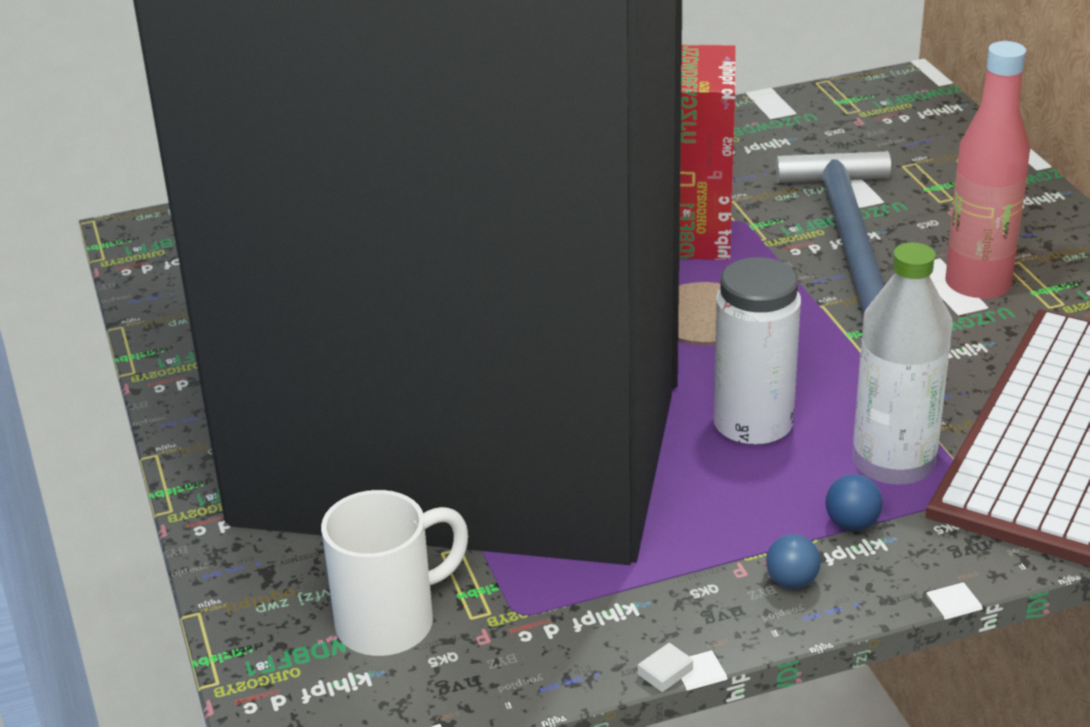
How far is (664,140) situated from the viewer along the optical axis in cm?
132.3

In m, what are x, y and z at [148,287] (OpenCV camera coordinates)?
(-0.370, -0.071, 1.699)

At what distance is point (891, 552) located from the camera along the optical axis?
1.365 metres

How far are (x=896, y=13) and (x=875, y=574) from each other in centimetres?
318.1

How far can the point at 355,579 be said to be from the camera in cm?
125.4

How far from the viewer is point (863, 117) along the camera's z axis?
192.6 centimetres

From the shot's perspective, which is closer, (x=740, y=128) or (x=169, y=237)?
(x=169, y=237)

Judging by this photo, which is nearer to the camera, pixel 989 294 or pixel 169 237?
pixel 989 294

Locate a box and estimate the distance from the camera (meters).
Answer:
(707, 151), 1.637 meters

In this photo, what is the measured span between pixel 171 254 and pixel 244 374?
0.462m

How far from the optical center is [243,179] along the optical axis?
4.012 ft

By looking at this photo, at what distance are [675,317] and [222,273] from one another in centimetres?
40.0

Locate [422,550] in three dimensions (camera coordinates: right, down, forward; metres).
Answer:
(-0.085, 0.130, 1.271)

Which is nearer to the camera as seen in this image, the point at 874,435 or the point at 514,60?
the point at 514,60

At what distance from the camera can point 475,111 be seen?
116.1cm

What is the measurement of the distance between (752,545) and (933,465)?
17.2 centimetres

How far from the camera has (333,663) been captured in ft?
4.229

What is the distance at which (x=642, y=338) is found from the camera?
1.283 m
